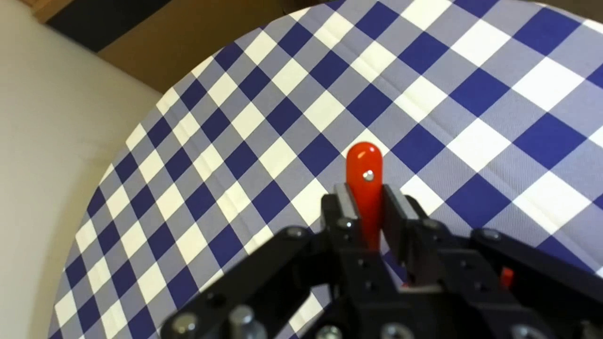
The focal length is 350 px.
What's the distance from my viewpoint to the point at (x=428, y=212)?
36.2 centimetres

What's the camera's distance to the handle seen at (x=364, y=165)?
16.6 centimetres

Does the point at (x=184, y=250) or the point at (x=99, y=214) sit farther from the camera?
The point at (x=99, y=214)

